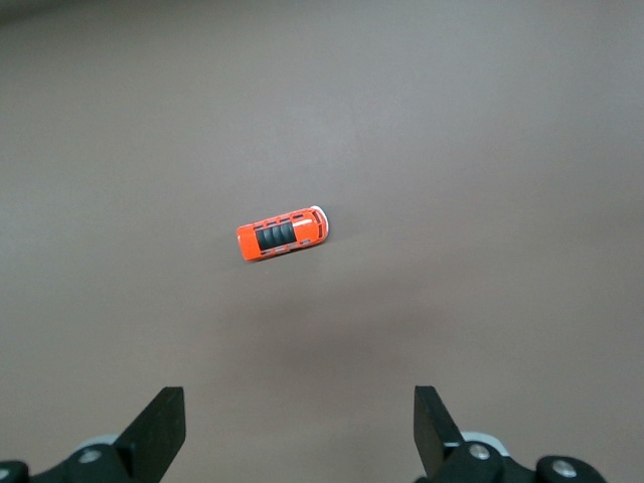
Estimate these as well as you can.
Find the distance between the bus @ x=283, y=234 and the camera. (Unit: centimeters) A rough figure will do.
About 51 centimeters
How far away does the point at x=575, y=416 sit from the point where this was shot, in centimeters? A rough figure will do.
About 58 centimeters
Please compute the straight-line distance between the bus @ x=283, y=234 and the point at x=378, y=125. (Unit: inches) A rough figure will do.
About 8 inches
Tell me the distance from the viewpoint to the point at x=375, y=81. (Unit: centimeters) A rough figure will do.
About 54 centimeters
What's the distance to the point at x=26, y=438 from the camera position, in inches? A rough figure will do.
About 24 inches
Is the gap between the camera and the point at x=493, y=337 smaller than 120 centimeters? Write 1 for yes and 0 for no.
1
